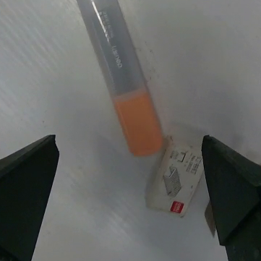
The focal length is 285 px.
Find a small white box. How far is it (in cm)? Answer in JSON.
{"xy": [175, 179], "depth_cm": 20.0}
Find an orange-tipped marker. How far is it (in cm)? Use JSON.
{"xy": [120, 89], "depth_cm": 18.2}
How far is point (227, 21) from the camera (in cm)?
18.9
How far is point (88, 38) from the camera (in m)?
0.188
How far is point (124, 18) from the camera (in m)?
0.185
